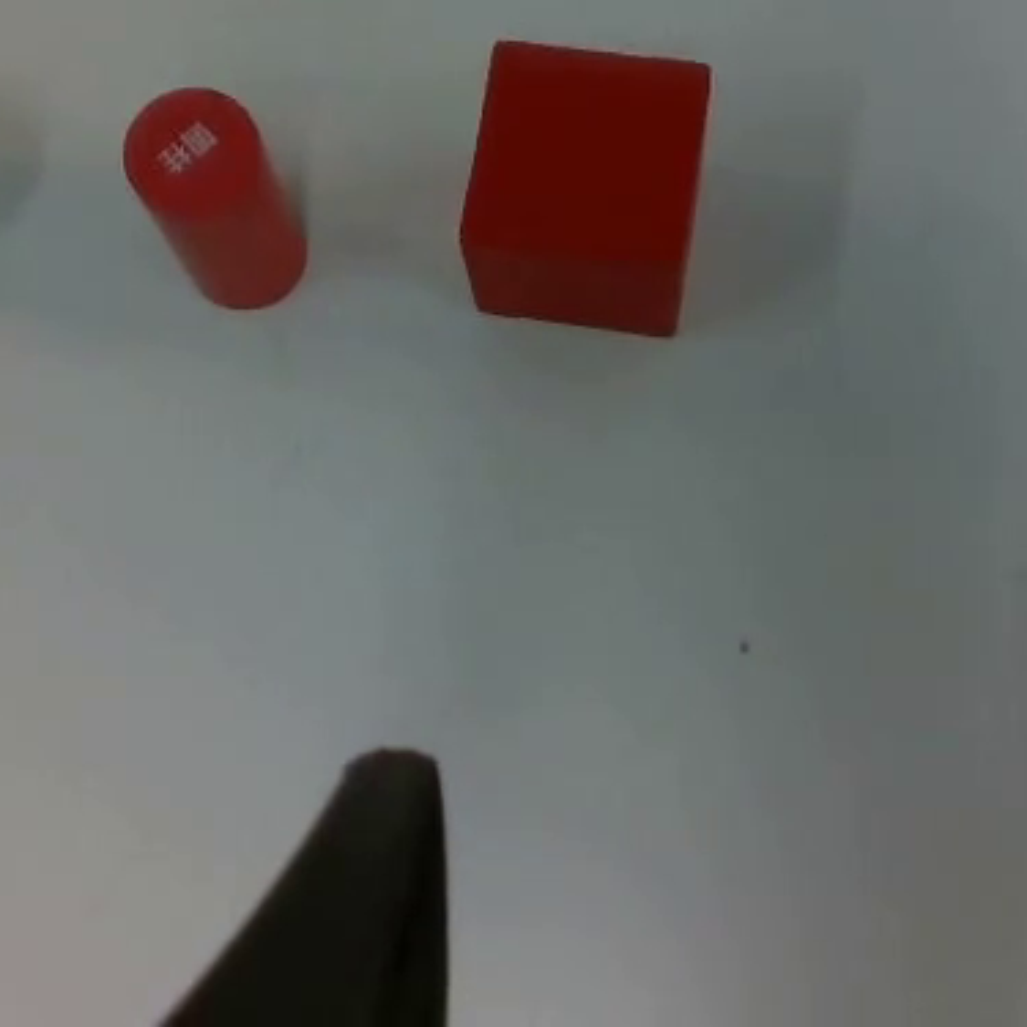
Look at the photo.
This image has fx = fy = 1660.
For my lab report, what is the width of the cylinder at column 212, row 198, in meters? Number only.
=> 0.027
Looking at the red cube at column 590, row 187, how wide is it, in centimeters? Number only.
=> 4.8
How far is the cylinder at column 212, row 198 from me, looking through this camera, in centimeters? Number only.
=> 34.6
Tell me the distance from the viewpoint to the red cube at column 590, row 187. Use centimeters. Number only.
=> 35.0
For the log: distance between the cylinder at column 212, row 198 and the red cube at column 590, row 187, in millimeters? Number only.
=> 79
